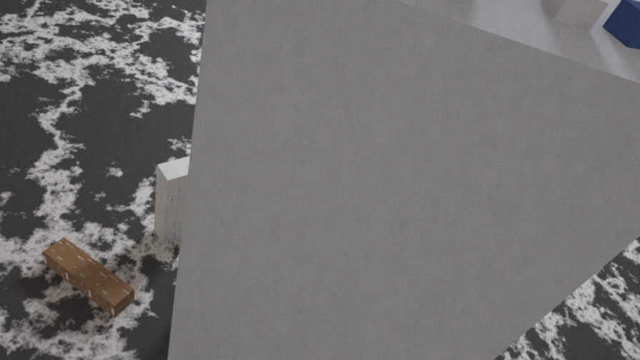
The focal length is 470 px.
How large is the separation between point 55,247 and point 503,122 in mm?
777

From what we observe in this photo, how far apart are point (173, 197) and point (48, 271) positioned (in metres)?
0.250

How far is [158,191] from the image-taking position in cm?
85.0

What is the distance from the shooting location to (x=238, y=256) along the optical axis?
0.466 metres

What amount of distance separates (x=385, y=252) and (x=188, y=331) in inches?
11.59

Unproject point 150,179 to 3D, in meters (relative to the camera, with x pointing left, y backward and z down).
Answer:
(0.369, -1.026, -0.001)

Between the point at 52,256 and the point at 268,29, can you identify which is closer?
the point at 268,29

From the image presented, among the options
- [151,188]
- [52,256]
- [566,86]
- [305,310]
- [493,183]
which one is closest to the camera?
[566,86]

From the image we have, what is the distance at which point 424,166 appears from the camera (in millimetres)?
358

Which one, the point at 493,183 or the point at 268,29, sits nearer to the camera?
the point at 268,29

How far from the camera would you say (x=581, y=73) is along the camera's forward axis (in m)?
0.292

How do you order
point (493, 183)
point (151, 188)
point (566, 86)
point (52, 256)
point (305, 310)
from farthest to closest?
1. point (151, 188)
2. point (52, 256)
3. point (305, 310)
4. point (493, 183)
5. point (566, 86)

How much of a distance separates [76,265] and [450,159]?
0.700 m

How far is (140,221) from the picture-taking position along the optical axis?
0.944 meters

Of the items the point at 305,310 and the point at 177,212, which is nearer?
the point at 305,310

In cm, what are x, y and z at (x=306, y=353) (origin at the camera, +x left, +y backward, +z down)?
(1.7, -57.7, 21.2)

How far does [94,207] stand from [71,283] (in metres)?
0.177

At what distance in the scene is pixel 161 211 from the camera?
0.868 m

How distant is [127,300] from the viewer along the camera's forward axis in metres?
0.801

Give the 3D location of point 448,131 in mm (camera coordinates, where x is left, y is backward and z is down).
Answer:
(-91, -334, -34)

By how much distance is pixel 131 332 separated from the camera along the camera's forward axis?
0.786m

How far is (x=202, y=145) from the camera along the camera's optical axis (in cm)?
37.6

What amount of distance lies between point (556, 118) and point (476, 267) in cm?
16.5
